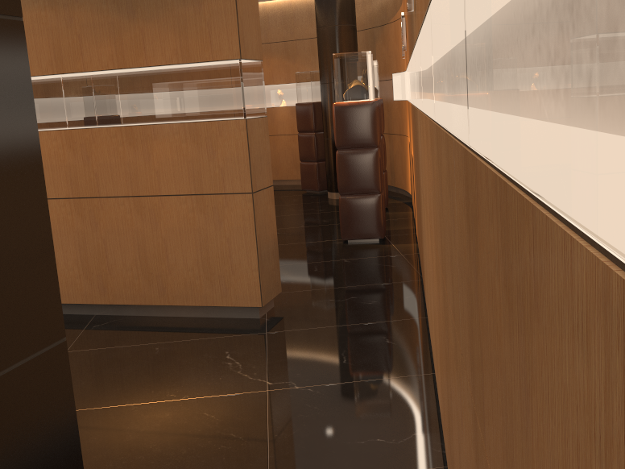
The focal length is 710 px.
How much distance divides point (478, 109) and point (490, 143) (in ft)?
0.49

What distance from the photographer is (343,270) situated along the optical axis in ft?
21.4

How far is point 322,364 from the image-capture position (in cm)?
426

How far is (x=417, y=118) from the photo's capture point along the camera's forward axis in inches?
186

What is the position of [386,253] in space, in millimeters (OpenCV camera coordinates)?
(732, 187, 7069)

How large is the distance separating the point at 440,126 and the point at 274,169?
37.0ft

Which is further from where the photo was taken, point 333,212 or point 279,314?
point 333,212

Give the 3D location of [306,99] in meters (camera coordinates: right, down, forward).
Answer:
(-0.10, -2.22, 11.72)

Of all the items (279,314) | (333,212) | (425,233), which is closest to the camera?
(425,233)

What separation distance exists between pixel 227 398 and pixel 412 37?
2741 millimetres

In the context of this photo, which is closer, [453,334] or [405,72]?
[453,334]

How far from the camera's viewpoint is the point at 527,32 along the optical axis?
672 millimetres

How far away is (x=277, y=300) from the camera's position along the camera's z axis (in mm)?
5704

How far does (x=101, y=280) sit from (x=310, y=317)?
165cm

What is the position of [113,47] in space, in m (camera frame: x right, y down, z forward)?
(-1.41, -1.33, 5.11)

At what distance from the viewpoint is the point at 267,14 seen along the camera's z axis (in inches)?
504

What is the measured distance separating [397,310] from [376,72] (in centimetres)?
495

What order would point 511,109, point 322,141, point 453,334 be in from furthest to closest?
1. point 322,141
2. point 453,334
3. point 511,109

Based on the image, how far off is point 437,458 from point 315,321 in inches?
83.2

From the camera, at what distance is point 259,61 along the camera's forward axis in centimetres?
516

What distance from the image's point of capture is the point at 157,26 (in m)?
4.98

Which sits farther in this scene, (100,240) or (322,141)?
(322,141)

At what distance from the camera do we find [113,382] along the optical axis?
4.24 metres
